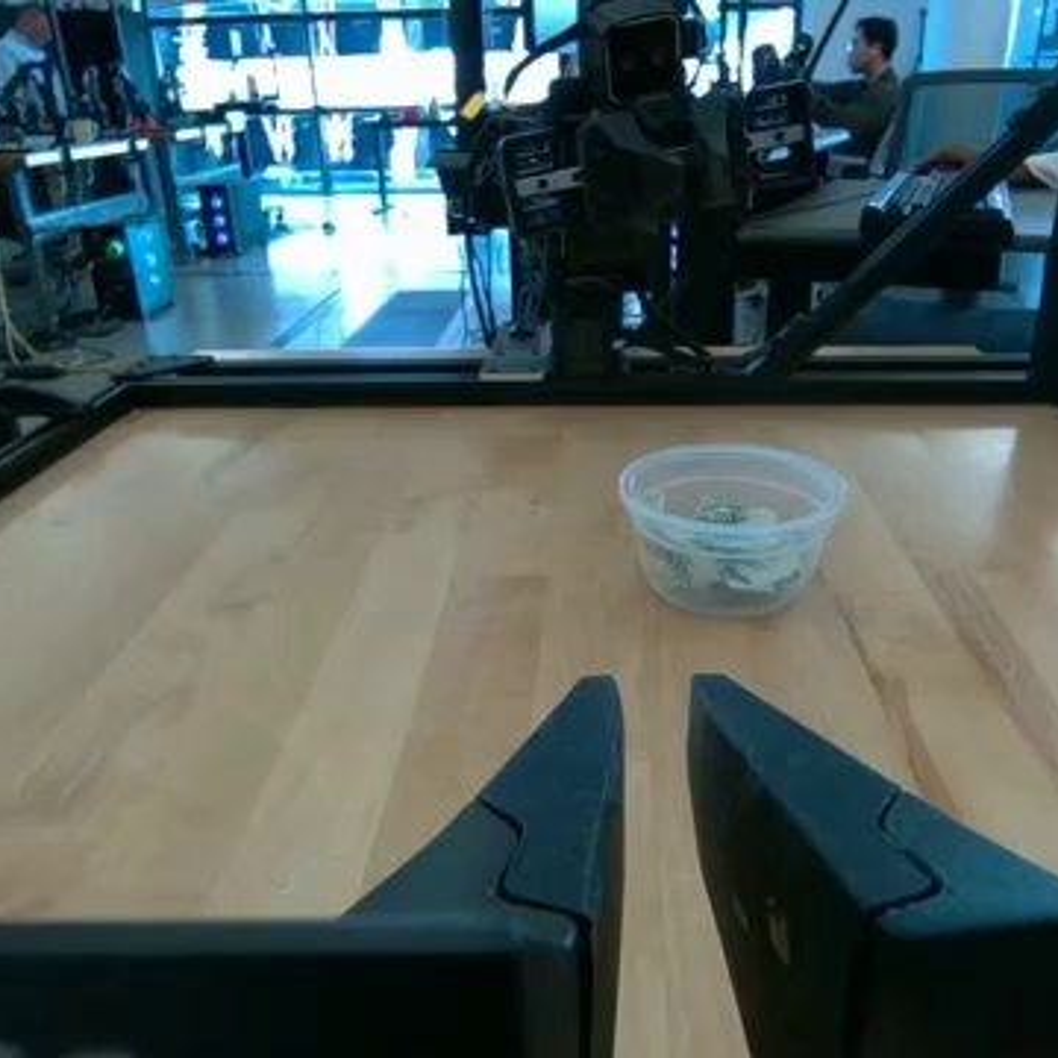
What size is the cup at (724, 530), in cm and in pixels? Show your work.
Actual span: about 8.9 cm
Edge pixels: (633, 530), (833, 530)
Span in pixels = 833 - 633 = 200 px
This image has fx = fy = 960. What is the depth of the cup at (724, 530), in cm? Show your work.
Distance from the camera = focal length * actual span / span in pixels = 960 * 8.9 / 200 = 42.7 cm
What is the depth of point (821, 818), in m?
0.071
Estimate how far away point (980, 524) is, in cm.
53.9
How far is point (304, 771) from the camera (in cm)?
34.5
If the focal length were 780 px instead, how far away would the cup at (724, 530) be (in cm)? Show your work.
Distance from the camera = focal length * actual span / span in pixels = 780 * 8.9 / 200 = 34.7 cm
